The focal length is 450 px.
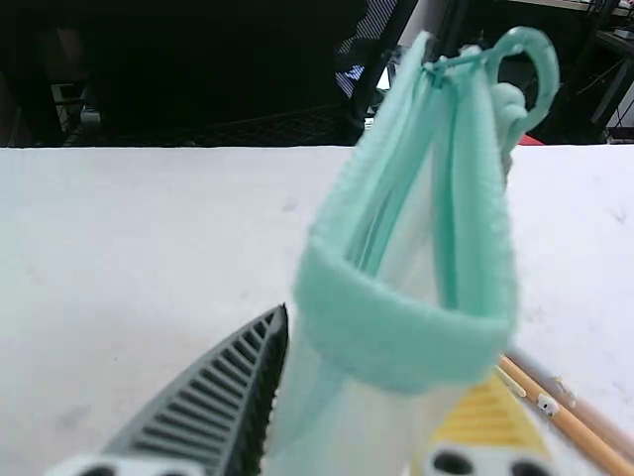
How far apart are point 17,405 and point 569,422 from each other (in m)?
0.307

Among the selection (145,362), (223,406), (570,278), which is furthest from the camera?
(570,278)

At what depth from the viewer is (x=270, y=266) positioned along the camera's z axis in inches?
12.84

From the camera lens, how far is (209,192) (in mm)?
373

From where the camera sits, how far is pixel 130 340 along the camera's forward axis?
265 millimetres

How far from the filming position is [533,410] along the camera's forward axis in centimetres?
27.7

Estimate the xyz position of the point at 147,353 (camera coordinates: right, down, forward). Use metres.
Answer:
(-0.093, 0.070, 0.261)

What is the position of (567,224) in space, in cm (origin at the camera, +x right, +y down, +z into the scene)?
(24.4, -0.7, 42.5)

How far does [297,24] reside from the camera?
0.637 metres

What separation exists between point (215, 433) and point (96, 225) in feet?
0.883

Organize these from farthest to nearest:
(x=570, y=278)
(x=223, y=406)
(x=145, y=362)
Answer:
(x=570, y=278)
(x=145, y=362)
(x=223, y=406)

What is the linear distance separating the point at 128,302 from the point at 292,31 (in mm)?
494

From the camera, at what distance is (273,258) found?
33.2cm

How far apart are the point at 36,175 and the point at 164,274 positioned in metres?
0.153

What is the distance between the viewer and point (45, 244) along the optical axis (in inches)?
12.00

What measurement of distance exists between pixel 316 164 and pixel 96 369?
10.35 inches

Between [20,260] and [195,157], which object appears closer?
[20,260]

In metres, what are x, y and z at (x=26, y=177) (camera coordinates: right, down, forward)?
(-0.223, -0.044, 0.360)

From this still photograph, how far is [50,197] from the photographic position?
340mm

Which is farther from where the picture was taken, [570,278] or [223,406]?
[570,278]

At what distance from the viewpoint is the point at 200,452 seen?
88 millimetres

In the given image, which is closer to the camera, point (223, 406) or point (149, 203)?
point (223, 406)

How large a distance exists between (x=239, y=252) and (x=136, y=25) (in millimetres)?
426
